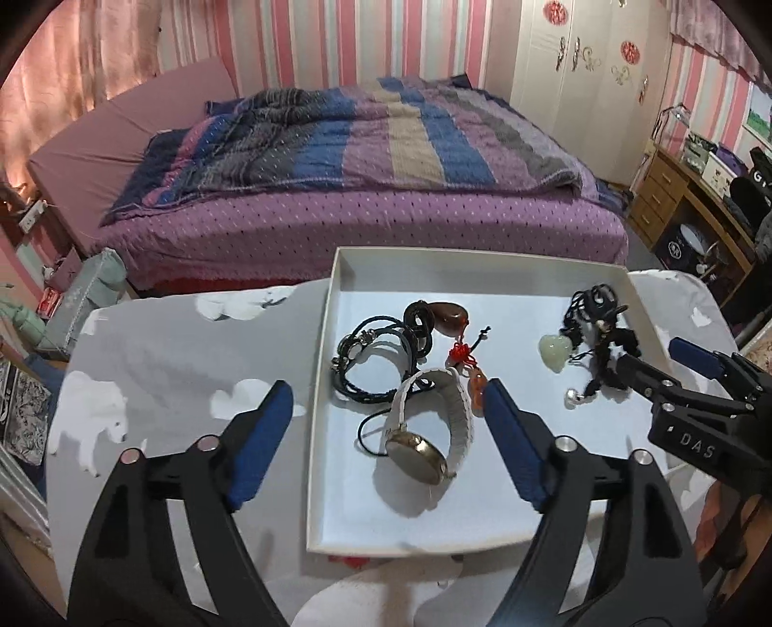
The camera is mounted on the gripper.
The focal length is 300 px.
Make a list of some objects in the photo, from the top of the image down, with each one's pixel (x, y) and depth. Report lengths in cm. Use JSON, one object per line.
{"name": "striped blanket", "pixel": [412, 133], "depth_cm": 105.2}
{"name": "pink bed", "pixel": [267, 238], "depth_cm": 84.3}
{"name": "black cord necklace", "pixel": [599, 306], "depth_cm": 23.4}
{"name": "brown bead pendant", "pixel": [451, 319], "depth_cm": 24.7}
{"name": "black cord bracelet", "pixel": [351, 346], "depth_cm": 22.1}
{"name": "orange stone pendant", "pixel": [478, 381], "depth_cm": 21.6}
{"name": "white wristwatch", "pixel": [421, 460], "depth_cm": 15.5}
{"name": "white box", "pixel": [358, 503], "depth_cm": 16.7}

